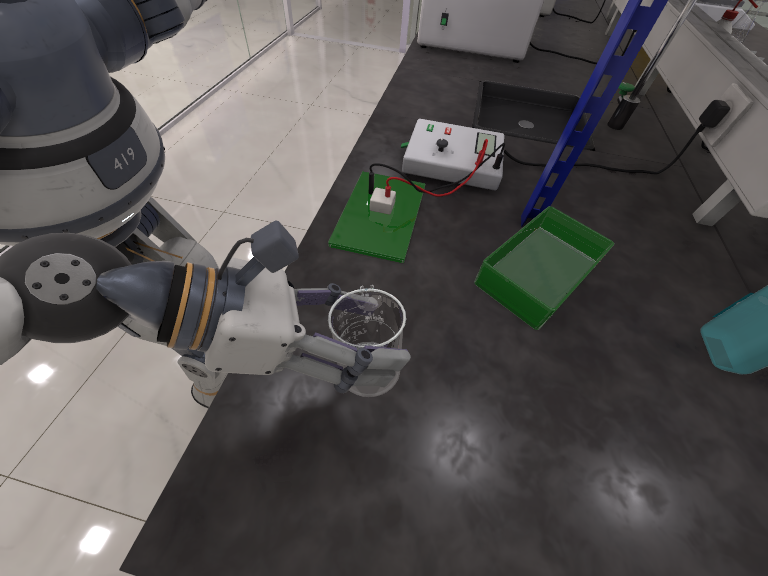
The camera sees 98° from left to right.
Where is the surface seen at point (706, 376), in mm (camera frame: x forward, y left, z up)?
(467, -448, -123)

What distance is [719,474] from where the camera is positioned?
39.2 centimetres

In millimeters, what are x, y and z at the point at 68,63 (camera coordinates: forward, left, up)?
(400, 376, 267)

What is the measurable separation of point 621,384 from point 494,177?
417 millimetres

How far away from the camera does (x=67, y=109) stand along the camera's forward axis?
421 mm

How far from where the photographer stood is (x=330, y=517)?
345 millimetres

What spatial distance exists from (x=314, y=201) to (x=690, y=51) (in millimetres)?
1538

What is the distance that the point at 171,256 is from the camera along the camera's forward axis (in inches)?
30.67

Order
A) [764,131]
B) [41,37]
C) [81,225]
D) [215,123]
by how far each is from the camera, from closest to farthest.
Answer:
1. [41,37]
2. [81,225]
3. [764,131]
4. [215,123]

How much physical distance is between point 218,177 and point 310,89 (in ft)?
4.081

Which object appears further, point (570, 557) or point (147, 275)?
point (570, 557)

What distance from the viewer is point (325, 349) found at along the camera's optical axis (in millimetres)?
265

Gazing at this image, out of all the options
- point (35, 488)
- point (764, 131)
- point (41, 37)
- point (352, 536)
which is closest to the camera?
point (352, 536)

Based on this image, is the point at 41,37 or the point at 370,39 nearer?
the point at 41,37

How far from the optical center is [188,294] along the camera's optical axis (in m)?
0.226

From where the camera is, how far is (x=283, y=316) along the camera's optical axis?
25.5 cm

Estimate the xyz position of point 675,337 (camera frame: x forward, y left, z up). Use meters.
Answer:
(0.502, -0.436, -0.074)

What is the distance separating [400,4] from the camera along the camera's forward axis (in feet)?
13.752

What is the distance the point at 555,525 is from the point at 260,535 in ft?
0.994

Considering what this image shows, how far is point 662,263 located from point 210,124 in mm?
2587

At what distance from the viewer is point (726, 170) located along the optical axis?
2.028 feet

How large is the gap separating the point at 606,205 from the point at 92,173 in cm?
88.8

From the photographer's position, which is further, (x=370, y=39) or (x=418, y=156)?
(x=370, y=39)
